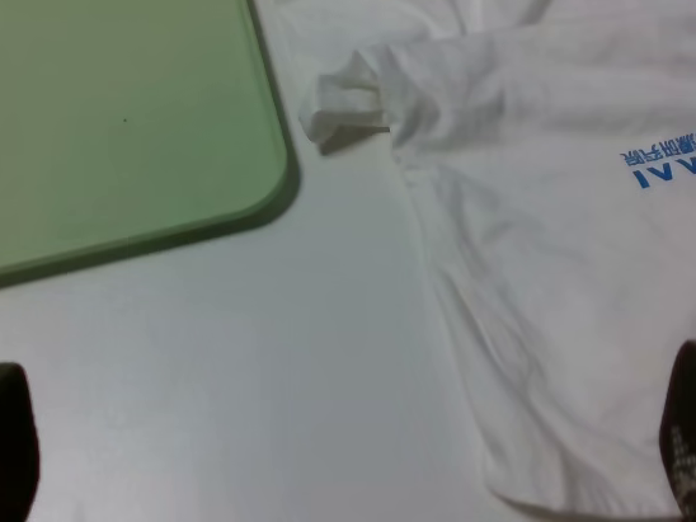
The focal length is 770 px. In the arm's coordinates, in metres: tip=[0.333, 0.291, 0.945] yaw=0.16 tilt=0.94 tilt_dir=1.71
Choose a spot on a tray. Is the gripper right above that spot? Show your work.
Tray: at (71, 79)
Going straight down, the gripper lands: below the image
Gap right in the image ≈ -0.138 m
Gap up in the image ≈ 0.268 m
Image right, in the arm's axes = (cos(yaw), sin(yaw)) = (cos(0.16), sin(0.16)) = (0.987, 0.159)
Image up, in the arm's axes = (-sin(yaw), cos(yaw)) = (-0.159, 0.987)
Move = gap right × image right + gap up × image up = -0.138 × (0.987, 0.159) + 0.268 × (-0.159, 0.987) = (-0.179, 0.243) m
Target = tip + move = (0.333, 0.291) + (-0.179, 0.243) = (0.154, 0.534) m
Length of the move = √((-0.179)² + 0.243²) = 0.302 m
Lined up (within 0.02 m)? 0.302 ≥ 0.02, so no
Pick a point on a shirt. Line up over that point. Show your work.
Shirt: at (540, 167)
Going straight down, the gripper lands: below the image
Gap right in the image ≈ 0.124 m
Gap up in the image ≈ 0.200 m
Image right, in the arm's axes = (cos(yaw), sin(yaw)) = (cos(0.16), sin(0.16)) = (0.987, 0.159)
Image up, in the arm's axes = (-sin(yaw), cos(yaw)) = (-0.159, 0.987)
Move = gap right × image right + gap up × image up = 0.124 × (0.987, 0.159) + 0.200 × (-0.159, 0.987) = (0.091, 0.217) m
Target = tip + move = (0.333, 0.291) + (0.091, 0.217) = (0.424, 0.508) m
Length of the move = √(0.091² + 0.217²) = 0.235 m
Lined up before moving (within 0.02 m)? 0.235 ≥ 0.02, so no
